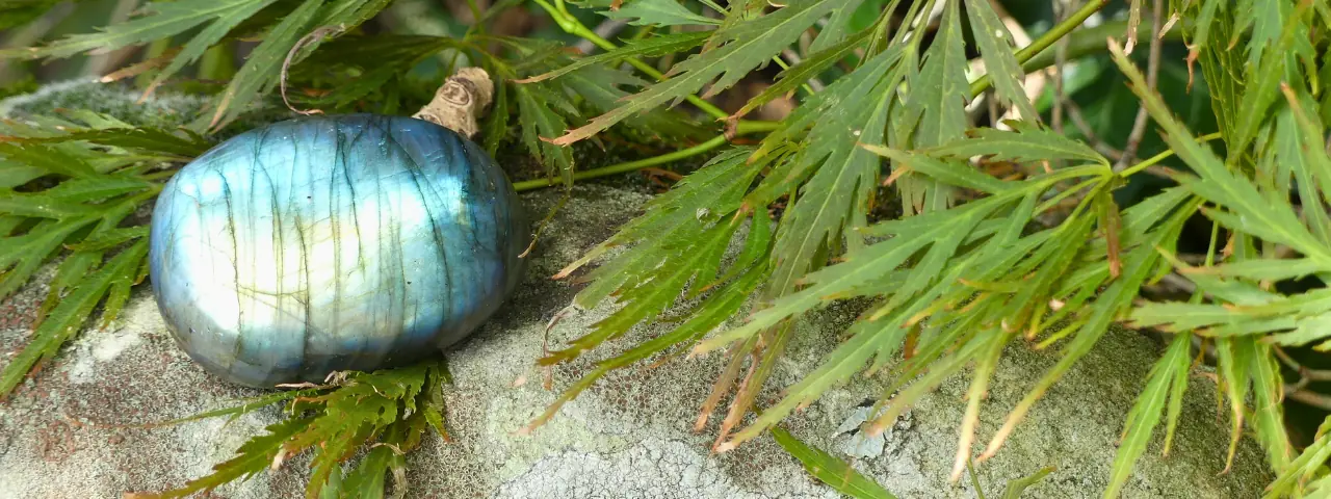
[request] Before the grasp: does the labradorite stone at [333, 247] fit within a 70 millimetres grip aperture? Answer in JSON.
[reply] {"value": true}
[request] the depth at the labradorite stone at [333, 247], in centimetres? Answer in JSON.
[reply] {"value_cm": 17.0}
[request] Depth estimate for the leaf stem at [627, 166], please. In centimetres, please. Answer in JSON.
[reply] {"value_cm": 21.1}
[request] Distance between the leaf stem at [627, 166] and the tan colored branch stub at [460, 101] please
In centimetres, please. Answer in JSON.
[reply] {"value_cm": 3.1}
